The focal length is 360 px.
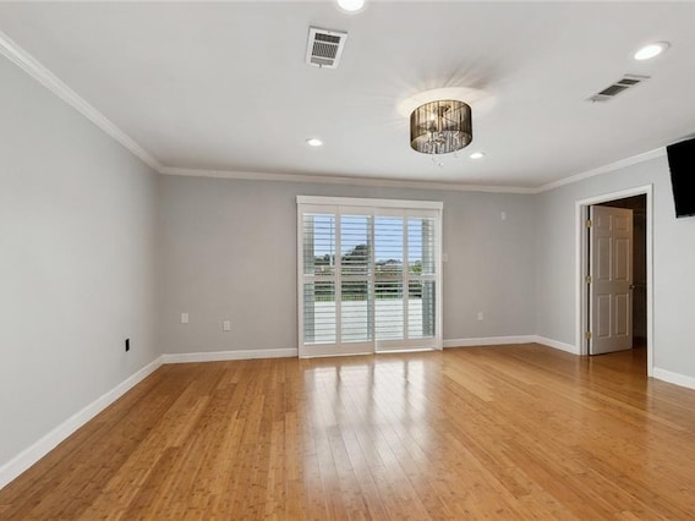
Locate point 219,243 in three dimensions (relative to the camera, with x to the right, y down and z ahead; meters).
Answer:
(-1.68, -0.22, 4.91)

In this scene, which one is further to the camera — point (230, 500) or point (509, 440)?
point (509, 440)

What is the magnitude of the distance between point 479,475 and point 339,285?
10.7 ft

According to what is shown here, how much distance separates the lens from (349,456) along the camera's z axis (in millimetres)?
2369

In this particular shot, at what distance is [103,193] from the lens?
10.8 ft

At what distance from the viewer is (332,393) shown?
11.7 feet

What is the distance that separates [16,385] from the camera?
2.23m

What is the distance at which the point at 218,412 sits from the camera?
3156 millimetres

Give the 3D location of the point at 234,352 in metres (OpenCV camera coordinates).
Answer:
(-1.50, 1.23, 4.93)

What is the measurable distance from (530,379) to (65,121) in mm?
4764

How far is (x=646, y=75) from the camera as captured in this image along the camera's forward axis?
7.58ft

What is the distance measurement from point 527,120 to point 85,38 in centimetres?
317

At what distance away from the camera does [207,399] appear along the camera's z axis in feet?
11.4

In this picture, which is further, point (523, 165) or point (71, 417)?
point (523, 165)

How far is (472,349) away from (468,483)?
3.54 metres

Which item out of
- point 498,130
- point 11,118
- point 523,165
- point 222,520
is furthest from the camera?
point 523,165

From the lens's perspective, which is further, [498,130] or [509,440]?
[498,130]

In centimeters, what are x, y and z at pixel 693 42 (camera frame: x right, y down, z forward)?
(193, -122, 194)

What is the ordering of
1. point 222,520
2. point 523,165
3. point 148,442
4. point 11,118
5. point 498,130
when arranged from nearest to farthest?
1. point 222,520
2. point 11,118
3. point 148,442
4. point 498,130
5. point 523,165

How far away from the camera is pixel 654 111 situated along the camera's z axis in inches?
113

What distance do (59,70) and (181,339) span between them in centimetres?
329

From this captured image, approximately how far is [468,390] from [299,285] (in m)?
2.53

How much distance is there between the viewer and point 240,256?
495 centimetres
